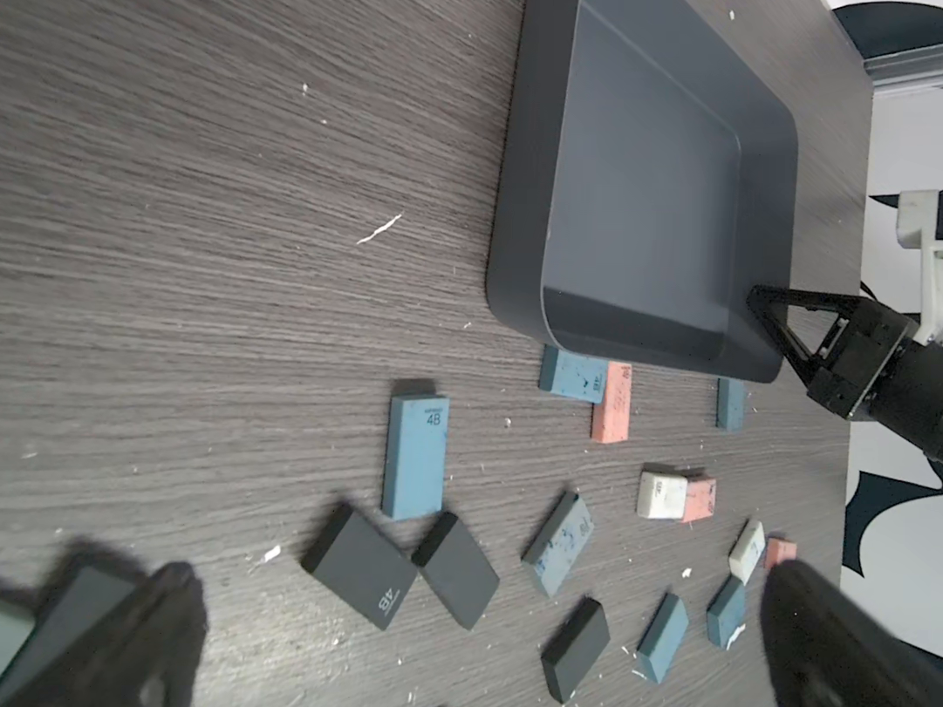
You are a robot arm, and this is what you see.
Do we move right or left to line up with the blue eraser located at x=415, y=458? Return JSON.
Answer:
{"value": "left"}
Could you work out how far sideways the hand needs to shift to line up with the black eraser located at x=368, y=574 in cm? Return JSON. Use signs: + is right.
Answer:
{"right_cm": -3.8}
